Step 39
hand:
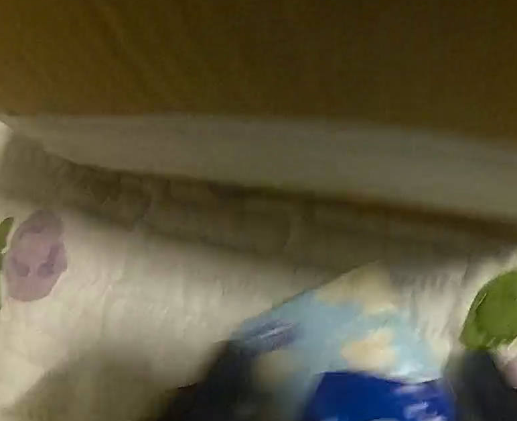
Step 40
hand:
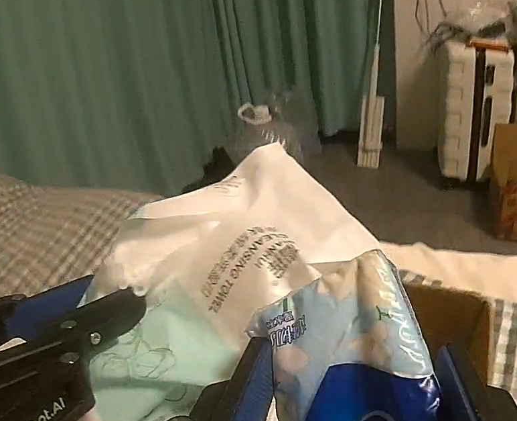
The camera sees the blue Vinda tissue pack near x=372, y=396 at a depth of 9.1 centimetres.
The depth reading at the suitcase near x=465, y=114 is 142.4 centimetres.
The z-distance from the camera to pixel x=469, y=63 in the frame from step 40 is 130.6 centimetres.
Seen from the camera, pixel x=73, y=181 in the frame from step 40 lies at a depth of 132.1 centimetres.
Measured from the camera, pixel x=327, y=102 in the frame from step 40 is 208.2 centimetres away.
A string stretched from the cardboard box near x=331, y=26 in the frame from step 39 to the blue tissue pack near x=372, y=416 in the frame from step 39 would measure 7.5 centimetres.
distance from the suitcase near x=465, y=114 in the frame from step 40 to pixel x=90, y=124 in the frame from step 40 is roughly 139.7 centimetres
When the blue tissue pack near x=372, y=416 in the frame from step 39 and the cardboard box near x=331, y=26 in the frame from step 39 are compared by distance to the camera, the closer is the cardboard box.
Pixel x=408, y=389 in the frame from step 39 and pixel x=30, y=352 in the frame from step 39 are 15.5 centimetres apart.
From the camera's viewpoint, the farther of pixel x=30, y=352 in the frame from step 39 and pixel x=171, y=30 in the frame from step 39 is pixel x=30, y=352 in the frame from step 39.
